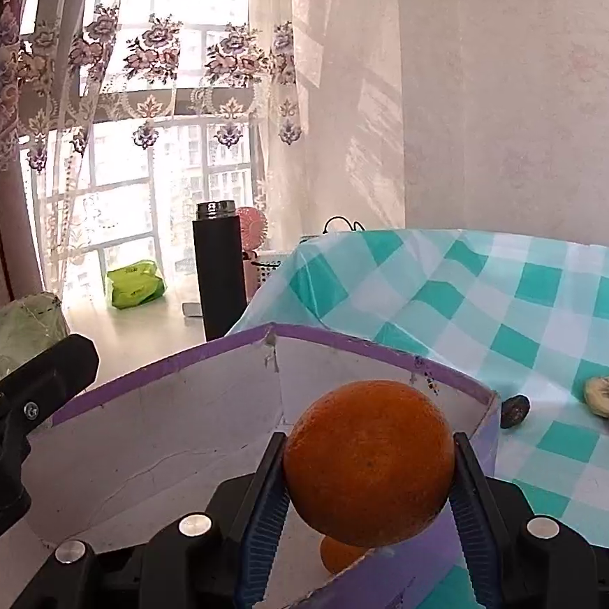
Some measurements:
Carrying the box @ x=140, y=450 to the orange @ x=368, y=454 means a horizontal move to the right in the frame.
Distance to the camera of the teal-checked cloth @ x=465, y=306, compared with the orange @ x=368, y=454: farther.
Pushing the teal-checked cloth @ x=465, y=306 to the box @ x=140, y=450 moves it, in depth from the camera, closer
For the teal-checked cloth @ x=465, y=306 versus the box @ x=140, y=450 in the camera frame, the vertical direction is up.
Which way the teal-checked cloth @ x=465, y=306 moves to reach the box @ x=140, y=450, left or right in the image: left.
